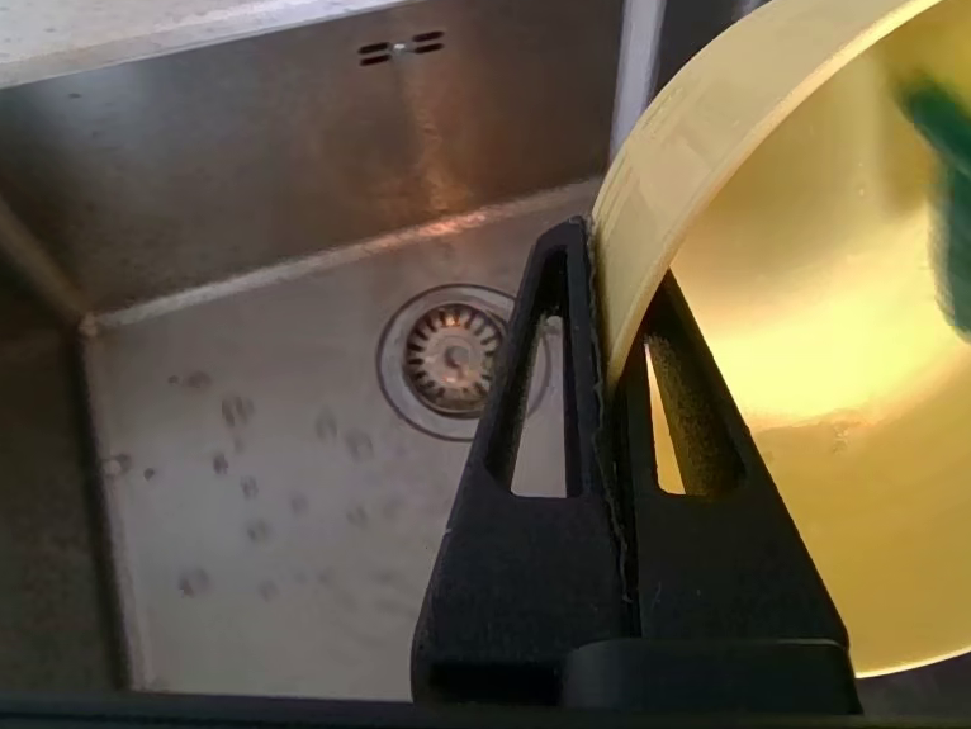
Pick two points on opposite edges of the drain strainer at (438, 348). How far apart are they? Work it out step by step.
Actual span ≈ 10.0 cm
Opposite edges: (418, 427), (456, 285)
Span in the image = √((456 − 418)² + (427 − 285)²) = 147 px
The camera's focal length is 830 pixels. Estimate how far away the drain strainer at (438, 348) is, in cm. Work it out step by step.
Distance from the camera = focal length × actual span / span in the image = 830 × 10.0 / 147 = 56.5 cm
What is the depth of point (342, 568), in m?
0.477
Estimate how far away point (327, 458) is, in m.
0.505
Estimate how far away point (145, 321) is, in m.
0.530
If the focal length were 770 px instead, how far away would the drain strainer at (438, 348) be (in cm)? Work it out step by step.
Distance from the camera = focal length × actual span / span in the image = 770 × 10.0 / 147 = 52.4 cm
